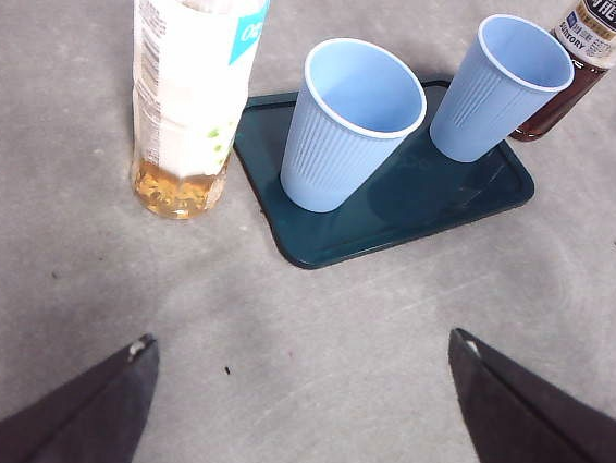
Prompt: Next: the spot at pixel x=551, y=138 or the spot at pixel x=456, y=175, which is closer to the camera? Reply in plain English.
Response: The spot at pixel x=456, y=175, I think.

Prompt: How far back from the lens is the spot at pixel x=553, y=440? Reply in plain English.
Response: Close to 7.9 cm.

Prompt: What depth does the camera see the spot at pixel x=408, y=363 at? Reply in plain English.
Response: Looks like 35.1 cm.

